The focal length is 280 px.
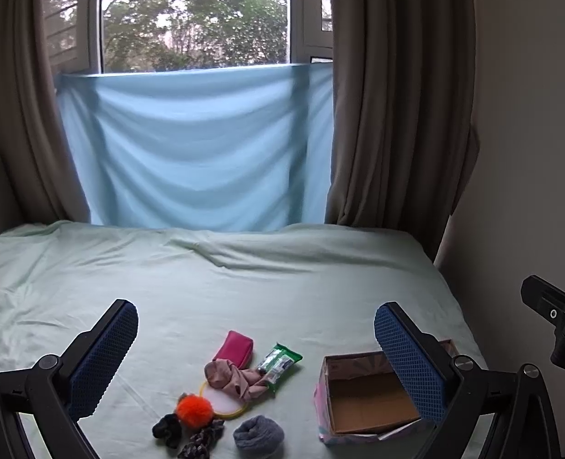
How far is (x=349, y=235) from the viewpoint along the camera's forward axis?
97.6 centimetres

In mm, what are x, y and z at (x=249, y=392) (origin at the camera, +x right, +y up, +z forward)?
(-61, -338, 510)

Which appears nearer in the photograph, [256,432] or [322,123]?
[256,432]

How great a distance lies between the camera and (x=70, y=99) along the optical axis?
0.872 meters

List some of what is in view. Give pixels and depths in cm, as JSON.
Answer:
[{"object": "pink sock", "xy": [232, 379], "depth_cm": 52.1}, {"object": "patterned scrunchie", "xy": [200, 445], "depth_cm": 38.6}, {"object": "blue cloth", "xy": [202, 148], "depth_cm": 102.3}, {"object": "yellow-rimmed disc", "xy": [225, 406], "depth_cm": 49.5}, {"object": "orange pompom", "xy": [194, 410], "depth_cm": 43.0}, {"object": "green wipes pack", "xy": [279, 361], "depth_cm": 58.4}]

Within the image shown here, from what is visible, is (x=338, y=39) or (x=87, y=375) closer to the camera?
(x=87, y=375)

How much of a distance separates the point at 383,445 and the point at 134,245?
1003 millimetres

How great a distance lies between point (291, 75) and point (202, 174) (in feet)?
1.710

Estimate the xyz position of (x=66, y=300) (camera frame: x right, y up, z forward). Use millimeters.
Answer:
(-664, -225, 665)

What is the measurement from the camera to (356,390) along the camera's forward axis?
52.7 centimetres

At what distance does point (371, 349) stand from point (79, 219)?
4.084 ft

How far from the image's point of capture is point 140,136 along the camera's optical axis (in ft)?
3.204

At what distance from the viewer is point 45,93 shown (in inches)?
28.67

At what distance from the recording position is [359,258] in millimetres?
916

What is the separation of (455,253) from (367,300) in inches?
17.91

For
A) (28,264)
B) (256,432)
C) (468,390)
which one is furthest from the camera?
(28,264)

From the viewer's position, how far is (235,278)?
0.852 m

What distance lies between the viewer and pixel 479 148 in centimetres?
79.5
